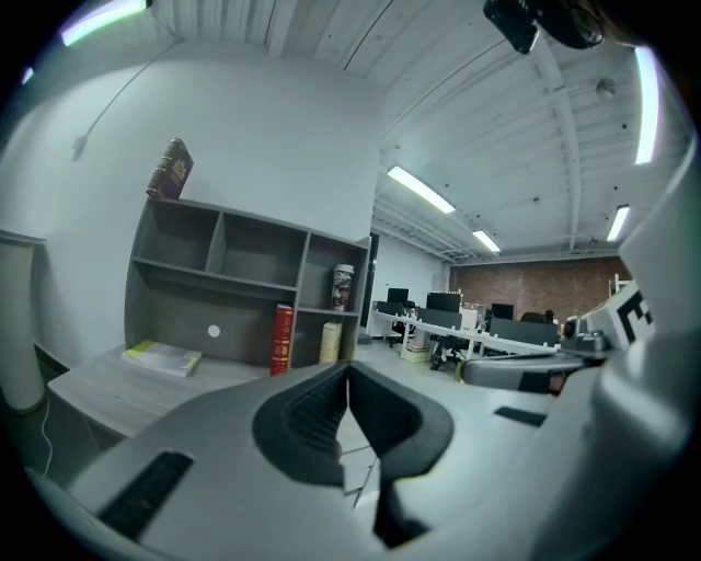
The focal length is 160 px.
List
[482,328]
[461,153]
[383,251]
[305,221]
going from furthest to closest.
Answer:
[383,251] → [482,328] → [461,153] → [305,221]

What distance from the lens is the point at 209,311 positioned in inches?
20.30

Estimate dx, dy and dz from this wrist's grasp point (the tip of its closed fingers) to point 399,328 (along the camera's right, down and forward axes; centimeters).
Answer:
(105.3, 98.3, 330.8)

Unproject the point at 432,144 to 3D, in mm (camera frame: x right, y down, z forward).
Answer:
(967, -1611, 1505)

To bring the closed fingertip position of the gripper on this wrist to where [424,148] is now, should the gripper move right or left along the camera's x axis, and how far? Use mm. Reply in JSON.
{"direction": "right", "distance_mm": 896}

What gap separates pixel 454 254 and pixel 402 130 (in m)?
4.327

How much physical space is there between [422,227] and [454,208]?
1.480 m

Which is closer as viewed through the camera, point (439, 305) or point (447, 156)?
point (447, 156)

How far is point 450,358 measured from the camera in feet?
8.258

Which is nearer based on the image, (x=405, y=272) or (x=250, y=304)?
(x=250, y=304)

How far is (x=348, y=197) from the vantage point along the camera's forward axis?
79.8cm

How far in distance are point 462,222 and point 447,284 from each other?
277.0 centimetres

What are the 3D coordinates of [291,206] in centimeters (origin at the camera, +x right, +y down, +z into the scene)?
(-25.5, -32.3, 66.7)

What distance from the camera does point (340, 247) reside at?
679 mm

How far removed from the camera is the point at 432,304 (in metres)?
2.559

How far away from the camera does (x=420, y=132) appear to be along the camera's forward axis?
1.384 meters

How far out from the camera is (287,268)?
651mm

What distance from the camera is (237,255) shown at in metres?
0.564

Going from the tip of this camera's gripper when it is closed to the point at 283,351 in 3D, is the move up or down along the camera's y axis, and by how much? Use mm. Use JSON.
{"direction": "down", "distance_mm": 171}

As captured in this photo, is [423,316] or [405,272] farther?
[405,272]

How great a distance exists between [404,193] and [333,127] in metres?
2.172

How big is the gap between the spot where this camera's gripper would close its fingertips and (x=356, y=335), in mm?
558

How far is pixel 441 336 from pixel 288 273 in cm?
261.1

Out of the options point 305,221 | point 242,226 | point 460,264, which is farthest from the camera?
point 460,264

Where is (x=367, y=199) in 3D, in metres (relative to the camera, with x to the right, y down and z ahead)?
(0.095, -0.442, 0.852)

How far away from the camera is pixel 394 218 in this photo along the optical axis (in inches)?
140.18

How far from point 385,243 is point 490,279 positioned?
11.503 feet
